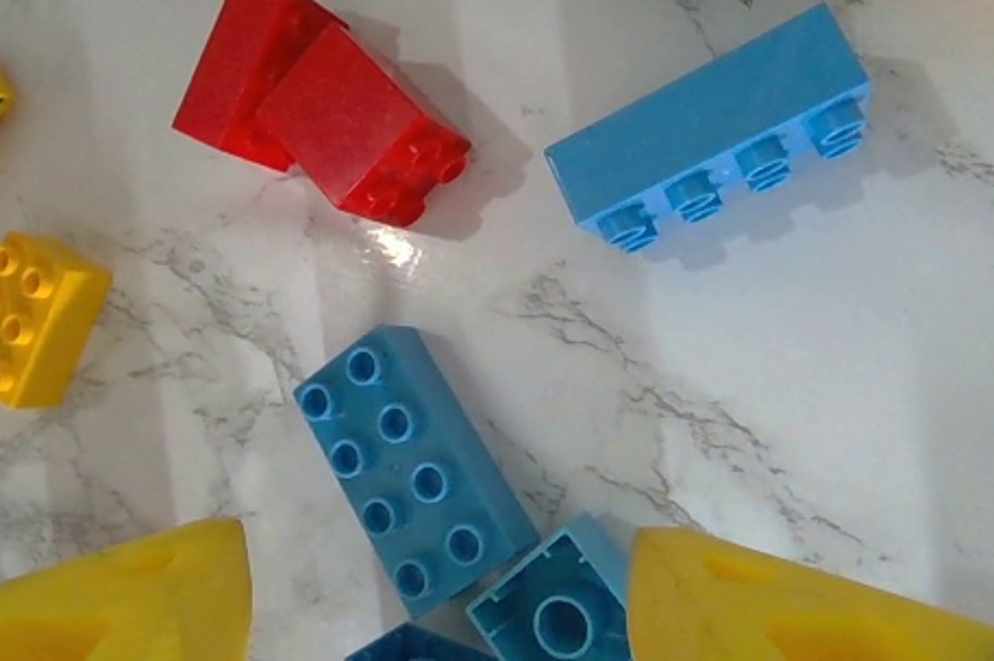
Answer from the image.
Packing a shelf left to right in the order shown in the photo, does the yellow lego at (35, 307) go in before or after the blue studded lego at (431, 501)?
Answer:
before
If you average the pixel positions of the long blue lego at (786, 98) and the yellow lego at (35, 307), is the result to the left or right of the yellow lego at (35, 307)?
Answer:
right
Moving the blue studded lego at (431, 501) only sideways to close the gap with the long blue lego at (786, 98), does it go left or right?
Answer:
right
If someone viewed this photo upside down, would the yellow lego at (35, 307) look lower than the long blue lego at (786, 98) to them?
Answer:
no
